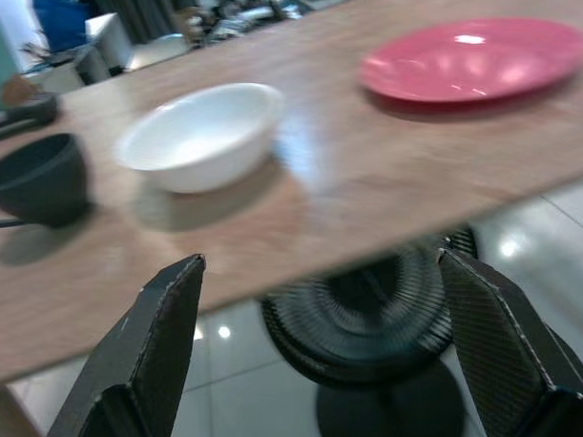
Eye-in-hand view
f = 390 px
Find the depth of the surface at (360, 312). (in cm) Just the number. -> 52.7
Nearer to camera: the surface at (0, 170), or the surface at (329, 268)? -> surface at (329, 268)
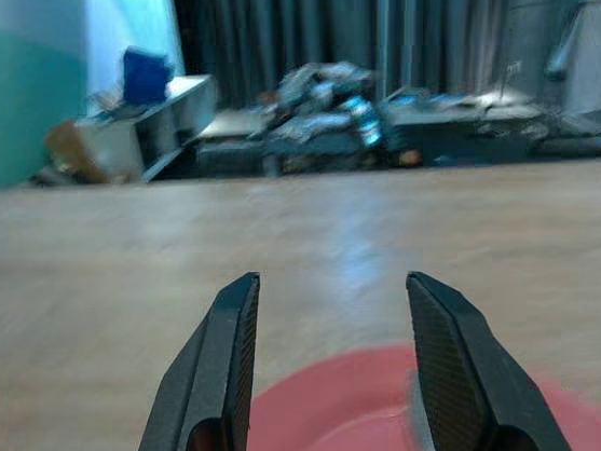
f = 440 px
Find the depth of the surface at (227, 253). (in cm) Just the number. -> 38.8
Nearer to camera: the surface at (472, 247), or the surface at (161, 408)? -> surface at (161, 408)
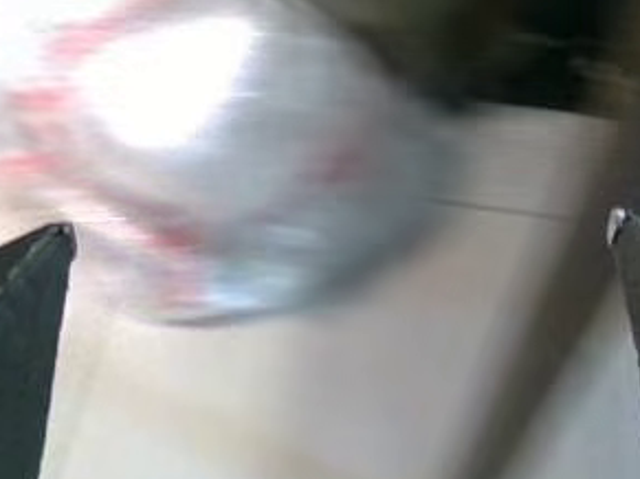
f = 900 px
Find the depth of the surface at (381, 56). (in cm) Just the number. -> 102.0
